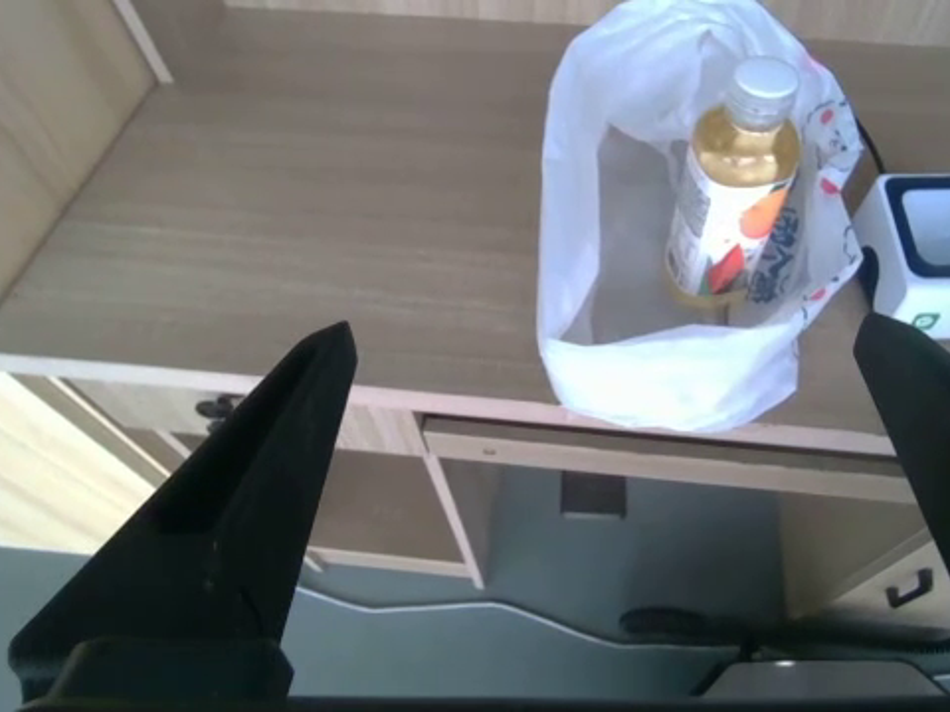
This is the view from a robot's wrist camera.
**Question:** Which is shorter in length in real life, the bottle or the white cap at pixel <760, 89>?
a: the bottle b: the white cap
**Answer:** b

**Question:** Is it left or right that the bag at pixel <650, 368> needs to move in order to be horizontally centred in the image?
a: right b: left
**Answer:** b

**Question:** State which way the bottle must move sideways for it to be horizontally centred in the photo.
a: right b: left
**Answer:** b

**Question:** can you tell me if the bottle is down or up from the bag at pixel <650, 368> in the picture?
a: down b: up
**Answer:** b

**Question:** The white cap at pixel <760, 89> stays where it is. Does the bag at pixel <650, 368> need to move up or down in the image to get there?
a: up b: down
**Answer:** a

